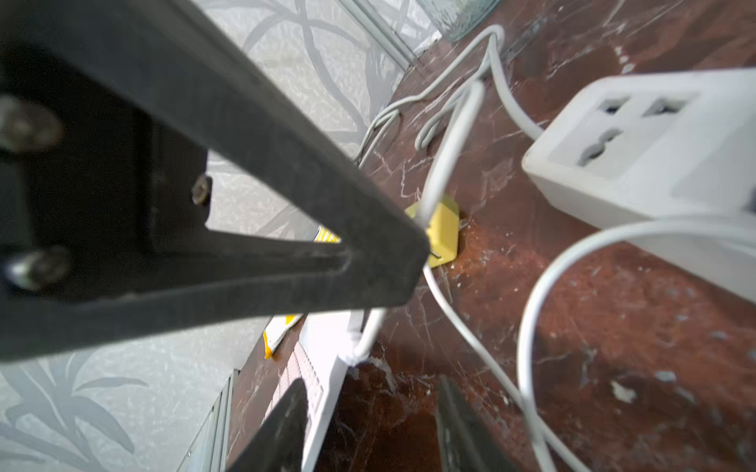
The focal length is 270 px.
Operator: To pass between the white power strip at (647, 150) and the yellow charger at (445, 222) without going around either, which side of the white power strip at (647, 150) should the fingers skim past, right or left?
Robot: left
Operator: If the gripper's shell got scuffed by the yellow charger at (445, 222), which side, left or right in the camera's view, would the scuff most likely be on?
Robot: right
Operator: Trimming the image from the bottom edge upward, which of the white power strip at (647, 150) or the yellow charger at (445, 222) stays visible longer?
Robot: the white power strip
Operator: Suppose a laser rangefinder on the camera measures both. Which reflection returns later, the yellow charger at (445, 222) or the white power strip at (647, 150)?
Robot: the yellow charger
